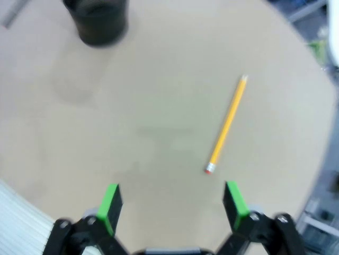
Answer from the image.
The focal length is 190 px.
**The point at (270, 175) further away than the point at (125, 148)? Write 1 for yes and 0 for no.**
1

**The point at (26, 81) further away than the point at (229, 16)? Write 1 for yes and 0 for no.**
0

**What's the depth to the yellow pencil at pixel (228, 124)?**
About 0.308 meters.

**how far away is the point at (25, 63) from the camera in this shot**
Approximately 0.233 meters.

